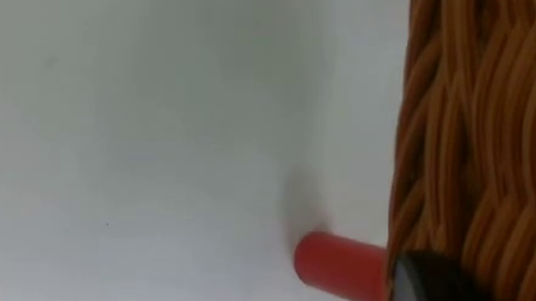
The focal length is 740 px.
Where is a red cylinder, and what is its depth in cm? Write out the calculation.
Pixel: (346, 267)
Edges: (334, 294), (349, 240)
Apparent span = √((349 − 334)² + (294 − 240)²) = 56 px
Physical span ≈ 2.7 cm
Depth = focal length × physical span ÷ apparent span = 740 × 2.7 ÷ 56 = 35.7 cm
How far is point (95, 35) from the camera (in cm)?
33.8
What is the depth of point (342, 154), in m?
0.394
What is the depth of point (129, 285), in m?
0.341
